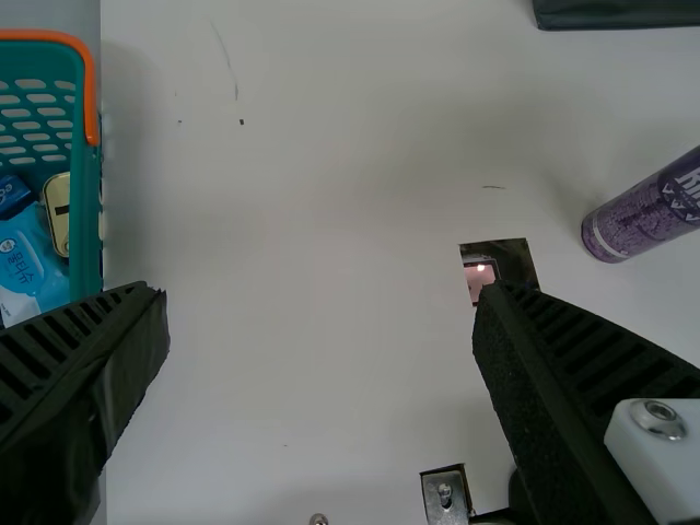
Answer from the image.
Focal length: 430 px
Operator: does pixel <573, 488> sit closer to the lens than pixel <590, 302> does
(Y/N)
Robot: Y
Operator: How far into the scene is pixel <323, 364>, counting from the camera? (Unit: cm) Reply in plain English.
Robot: Estimated at 35.6 centimeters.
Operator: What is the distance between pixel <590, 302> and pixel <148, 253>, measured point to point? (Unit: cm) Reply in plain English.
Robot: About 40.8 centimeters apart.
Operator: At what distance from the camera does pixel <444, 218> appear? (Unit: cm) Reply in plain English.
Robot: Looks like 41.1 centimeters.
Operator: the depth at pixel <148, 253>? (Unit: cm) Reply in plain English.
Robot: 36.5 centimeters from the camera.
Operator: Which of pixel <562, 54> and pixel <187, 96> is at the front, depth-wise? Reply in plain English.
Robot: I'd say pixel <187, 96>.
